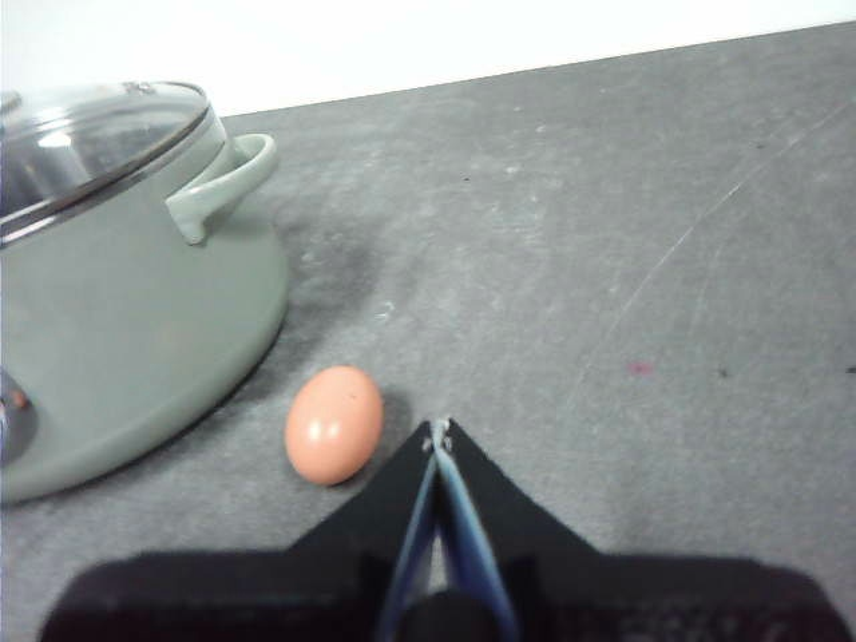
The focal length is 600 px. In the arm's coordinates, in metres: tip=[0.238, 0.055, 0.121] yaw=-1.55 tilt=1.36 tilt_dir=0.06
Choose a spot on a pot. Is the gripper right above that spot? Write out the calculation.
Pot: pixel (147, 281)
Going straight down, the gripper lands: below the image
Error right in the image: about -0.135 m
Error up in the image: about 0.138 m
Image right, in the arm's axes = (cos(yaw), sin(yaw)) = (cos(-1.55), sin(-1.55)) = (0.021, -1.000)
Image up, in the arm's axes = (-sin(yaw), cos(yaw)) = (1.000, 0.021)
Move = error right * image right + error up * image up = -0.135 * (0.021, -1.000) + 0.138 * (1.000, 0.021) = (0.135, 0.138) m
New position = tip + move = (0.238, 0.055) + (0.135, 0.138) = (0.373, 0.193) m
Length of the move = sqrt(0.135^2 + 0.138^2) = 0.193 m
Lined up (within 0.02 m)? 0.193 >= 0.02, so no
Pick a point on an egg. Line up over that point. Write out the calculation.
Egg: pixel (335, 421)
Going straight down, the gripper lands: below the image
Error right in the image: about -0.059 m
Error up in the image: about 0.096 m
Image right, in the arm's axes = (cos(yaw), sin(yaw)) = (cos(-1.55), sin(-1.55)) = (0.021, -1.000)
Image up, in the arm's axes = (-sin(yaw), cos(yaw)) = (1.000, 0.021)
Move = error right * image right + error up * image up = -0.059 * (0.021, -1.000) + 0.096 * (1.000, 0.021) = (0.095, 0.061) m
New position = tip + move = (0.238, 0.055) + (0.095, 0.061) = (0.333, 0.116) m
Length of the move = sqrt(0.095^2 + 0.061^2) = 0.113 m
Lined up to begin with (within 0.02 m)? 0.113 >= 0.02, so no
